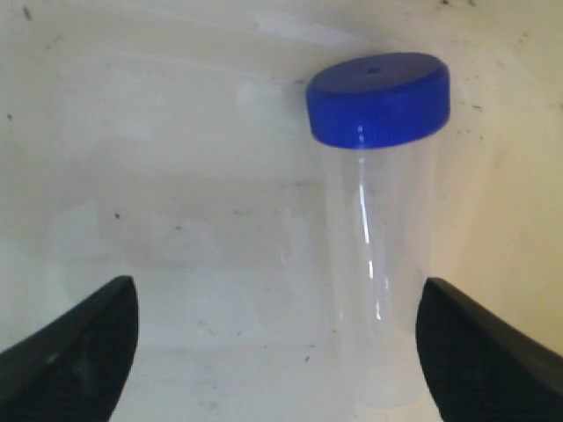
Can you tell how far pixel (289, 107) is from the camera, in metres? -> around 0.115 m
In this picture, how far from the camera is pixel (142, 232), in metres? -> around 0.124 m
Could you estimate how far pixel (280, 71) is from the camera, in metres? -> around 0.111 m
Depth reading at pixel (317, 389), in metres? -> around 0.151 m
